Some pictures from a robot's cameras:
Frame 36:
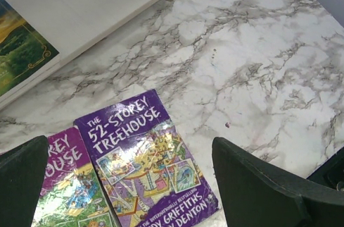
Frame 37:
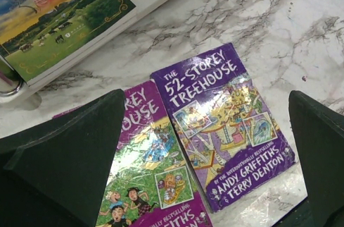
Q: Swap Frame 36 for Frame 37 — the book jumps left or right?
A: Right.
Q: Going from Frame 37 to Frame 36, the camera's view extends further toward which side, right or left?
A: Right.
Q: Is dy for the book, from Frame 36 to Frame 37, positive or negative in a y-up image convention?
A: Positive.
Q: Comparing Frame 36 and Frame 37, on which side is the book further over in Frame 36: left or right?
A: Left.
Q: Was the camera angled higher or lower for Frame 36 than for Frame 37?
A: Higher.
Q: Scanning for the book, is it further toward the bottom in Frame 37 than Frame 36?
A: No.
